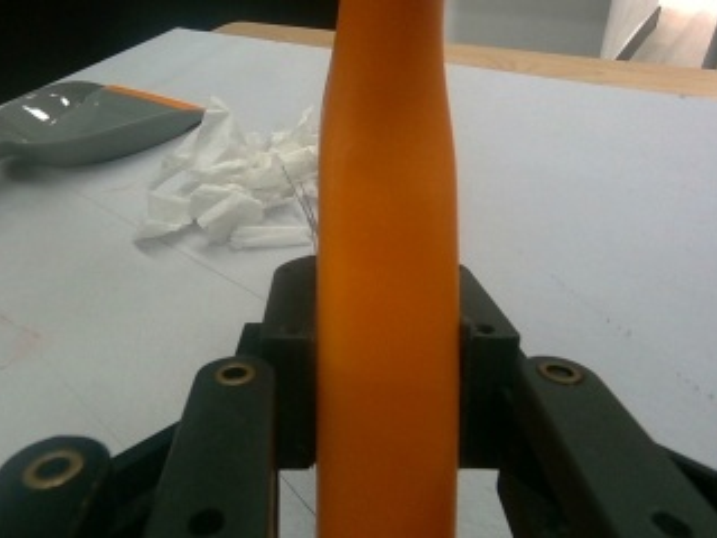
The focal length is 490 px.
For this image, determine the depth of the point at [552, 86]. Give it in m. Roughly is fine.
0.39 meters

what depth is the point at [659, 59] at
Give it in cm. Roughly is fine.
179 centimeters

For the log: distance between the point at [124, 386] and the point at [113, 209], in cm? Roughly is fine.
16 centimeters

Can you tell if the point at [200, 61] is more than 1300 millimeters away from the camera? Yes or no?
No

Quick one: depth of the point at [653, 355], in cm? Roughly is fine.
21 centimeters

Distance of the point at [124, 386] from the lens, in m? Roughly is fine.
0.22 meters

